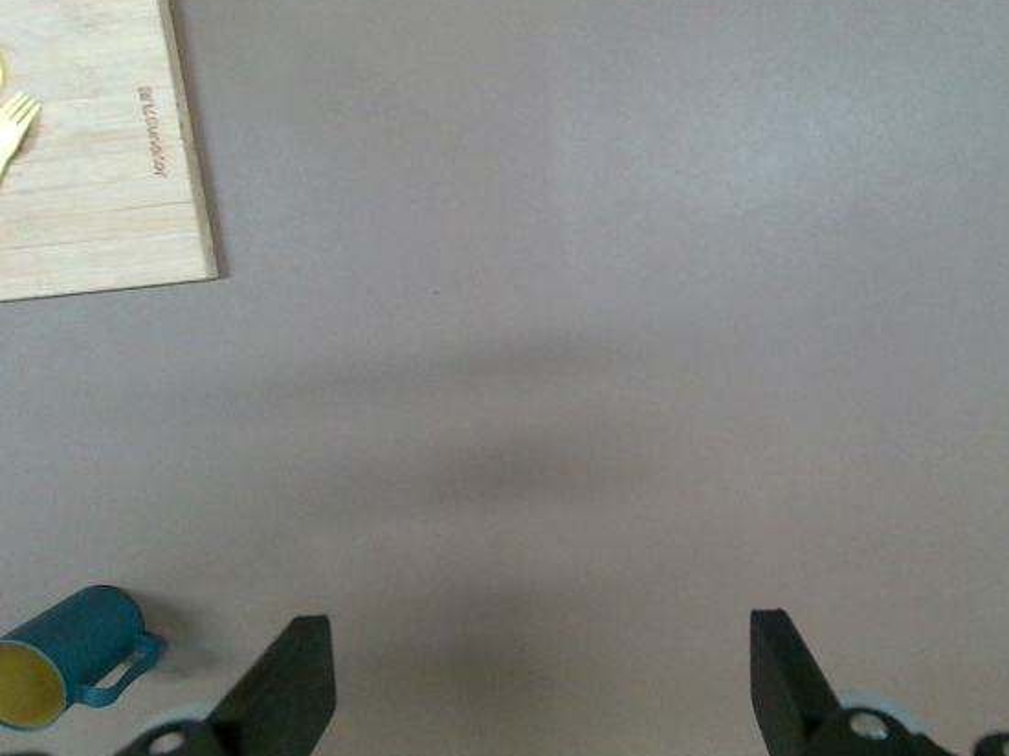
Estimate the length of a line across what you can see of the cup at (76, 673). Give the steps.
Physical size ≈ 9.3 cm
Edges: (41, 613), (97, 708)
Size in the image = sqrt((97 - 41)^2 + (708 - 613)^2) = 110 px
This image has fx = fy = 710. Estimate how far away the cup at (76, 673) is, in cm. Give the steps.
Distance = focal length * physical size / size in the image = 710 * 9.3 / 110 = 60.0 cm
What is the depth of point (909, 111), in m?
0.529
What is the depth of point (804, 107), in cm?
53.5
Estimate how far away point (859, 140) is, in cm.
53.6
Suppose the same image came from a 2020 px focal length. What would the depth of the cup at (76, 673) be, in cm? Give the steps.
Distance = focal length * physical size / size in the image = 2020 * 9.3 / 110 = 170.8 cm
